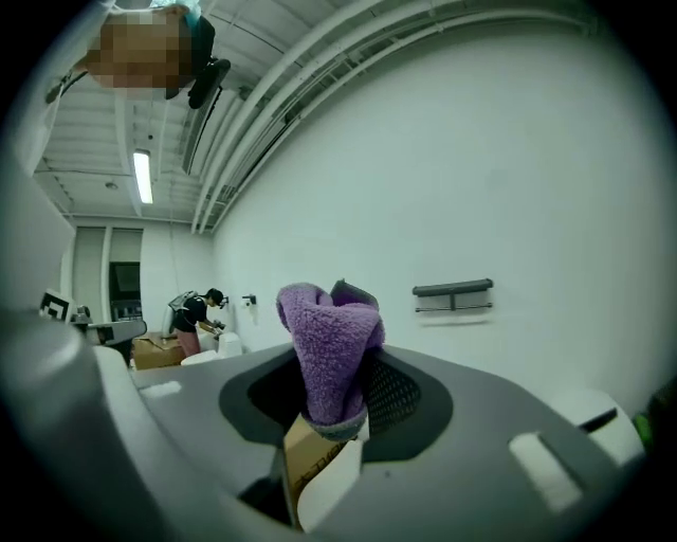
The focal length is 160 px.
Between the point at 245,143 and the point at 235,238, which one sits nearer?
the point at 245,143

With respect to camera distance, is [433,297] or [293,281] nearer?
[433,297]

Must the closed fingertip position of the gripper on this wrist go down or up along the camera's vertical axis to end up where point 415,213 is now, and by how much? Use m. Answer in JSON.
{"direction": "up", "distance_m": 0.278}

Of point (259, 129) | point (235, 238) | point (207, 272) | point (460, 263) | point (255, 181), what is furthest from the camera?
point (207, 272)

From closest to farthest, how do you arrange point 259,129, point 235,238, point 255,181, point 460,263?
point 460,263, point 259,129, point 255,181, point 235,238

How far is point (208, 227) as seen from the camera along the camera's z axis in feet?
9.871

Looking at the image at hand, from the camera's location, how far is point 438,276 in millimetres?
604

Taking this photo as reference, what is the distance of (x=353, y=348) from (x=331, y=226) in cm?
92.5

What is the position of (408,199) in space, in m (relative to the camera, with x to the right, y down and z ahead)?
(0.330, -0.296, 0.675)

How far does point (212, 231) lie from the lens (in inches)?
119.43

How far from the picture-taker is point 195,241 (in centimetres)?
283.3

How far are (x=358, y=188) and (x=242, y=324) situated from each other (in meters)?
2.199

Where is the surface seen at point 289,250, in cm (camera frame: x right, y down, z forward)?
(-38.1, -10.3, 122.6)

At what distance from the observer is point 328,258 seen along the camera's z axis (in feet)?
3.201

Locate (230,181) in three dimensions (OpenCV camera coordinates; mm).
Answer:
(-1478, -1126, 1812)

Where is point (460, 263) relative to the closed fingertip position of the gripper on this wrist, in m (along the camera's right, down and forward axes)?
(0.501, -0.054, 0.442)

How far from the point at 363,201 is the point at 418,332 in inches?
28.02

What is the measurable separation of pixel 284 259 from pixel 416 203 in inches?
40.88

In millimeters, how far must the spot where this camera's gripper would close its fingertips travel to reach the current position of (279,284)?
1311

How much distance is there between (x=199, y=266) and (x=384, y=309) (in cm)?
382.2

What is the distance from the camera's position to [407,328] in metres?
0.678

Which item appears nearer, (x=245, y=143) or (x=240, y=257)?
(x=245, y=143)

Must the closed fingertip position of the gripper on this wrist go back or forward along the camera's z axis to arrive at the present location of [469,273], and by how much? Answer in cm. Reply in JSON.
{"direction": "forward", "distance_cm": 42.1}

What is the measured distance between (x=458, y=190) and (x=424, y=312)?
0.547 meters

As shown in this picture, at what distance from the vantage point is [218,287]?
2762 millimetres

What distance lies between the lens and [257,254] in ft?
5.216

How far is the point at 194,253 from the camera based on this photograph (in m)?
2.778
